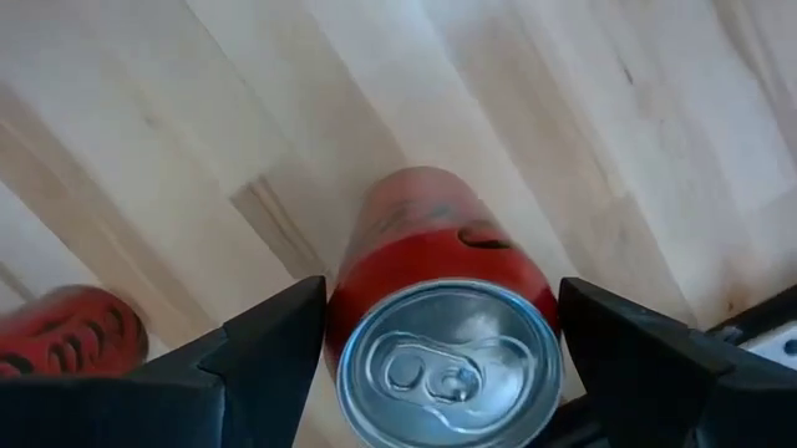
Fingertips: closer than 5 centimetres to the red can seen at (443,280)?

yes

